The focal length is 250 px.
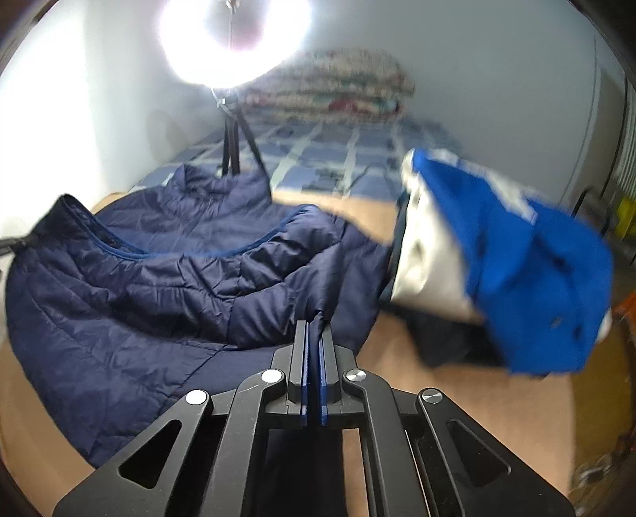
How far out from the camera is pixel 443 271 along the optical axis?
172 millimetres

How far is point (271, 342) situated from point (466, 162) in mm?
794

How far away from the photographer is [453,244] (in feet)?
0.575

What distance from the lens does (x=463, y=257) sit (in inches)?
6.62

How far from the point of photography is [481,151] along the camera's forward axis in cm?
104.6

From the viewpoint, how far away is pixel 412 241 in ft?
0.662

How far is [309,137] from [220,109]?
379 mm

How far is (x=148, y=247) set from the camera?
30.8 cm

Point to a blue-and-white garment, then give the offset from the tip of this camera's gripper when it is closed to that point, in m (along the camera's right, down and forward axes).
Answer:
(517, 271), offset (0.164, -0.031, 0.017)

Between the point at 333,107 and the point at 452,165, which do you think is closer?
the point at 452,165

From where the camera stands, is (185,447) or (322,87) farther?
(322,87)

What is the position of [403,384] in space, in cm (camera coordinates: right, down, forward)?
(8.4, 11.0, 19.4)

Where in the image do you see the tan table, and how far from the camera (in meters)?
(469, 398), 0.173 meters

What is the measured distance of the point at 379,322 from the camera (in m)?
0.243

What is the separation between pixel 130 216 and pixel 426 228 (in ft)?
1.590

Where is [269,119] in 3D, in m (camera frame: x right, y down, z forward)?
(-0.170, -0.575, 0.844)

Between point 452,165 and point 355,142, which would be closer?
point 452,165

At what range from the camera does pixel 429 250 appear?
0.181 meters

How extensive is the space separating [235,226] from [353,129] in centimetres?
65.8
